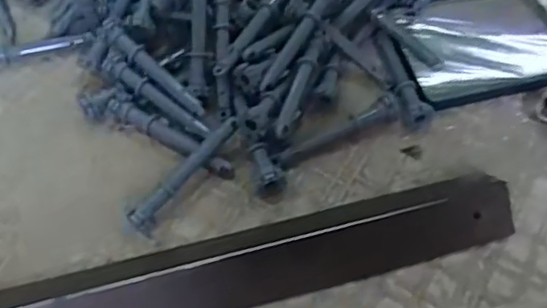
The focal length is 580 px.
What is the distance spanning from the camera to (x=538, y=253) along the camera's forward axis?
0.366 m

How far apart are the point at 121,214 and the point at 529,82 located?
30.2 cm

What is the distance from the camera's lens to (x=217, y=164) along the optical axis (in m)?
0.386

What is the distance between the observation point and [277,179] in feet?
1.223

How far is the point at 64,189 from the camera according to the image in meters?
0.381

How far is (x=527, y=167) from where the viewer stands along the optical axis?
0.401 meters

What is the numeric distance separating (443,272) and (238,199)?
13.6 centimetres

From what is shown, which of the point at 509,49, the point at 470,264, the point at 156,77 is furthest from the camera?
the point at 509,49

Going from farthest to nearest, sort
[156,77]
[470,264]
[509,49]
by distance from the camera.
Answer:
1. [509,49]
2. [156,77]
3. [470,264]

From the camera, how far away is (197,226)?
0.369 metres

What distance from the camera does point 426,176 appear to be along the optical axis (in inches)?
15.49

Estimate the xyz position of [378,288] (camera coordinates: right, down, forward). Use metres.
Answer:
(0.064, 0.081, 0.354)

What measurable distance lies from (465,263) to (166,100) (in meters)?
0.223

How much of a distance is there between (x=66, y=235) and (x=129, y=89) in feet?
0.352

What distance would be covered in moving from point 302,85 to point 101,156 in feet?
0.479

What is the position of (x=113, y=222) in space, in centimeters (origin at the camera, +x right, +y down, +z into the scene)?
(-10.0, 4.3, 36.8)

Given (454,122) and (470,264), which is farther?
(454,122)

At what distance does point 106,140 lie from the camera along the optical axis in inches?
16.02

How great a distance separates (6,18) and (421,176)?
1.097 feet

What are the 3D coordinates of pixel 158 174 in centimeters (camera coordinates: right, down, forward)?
(-7.7, 1.4, 39.1)

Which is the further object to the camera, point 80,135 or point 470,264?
point 80,135

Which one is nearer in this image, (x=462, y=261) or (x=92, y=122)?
(x=462, y=261)

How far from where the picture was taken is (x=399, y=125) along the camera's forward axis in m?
0.414
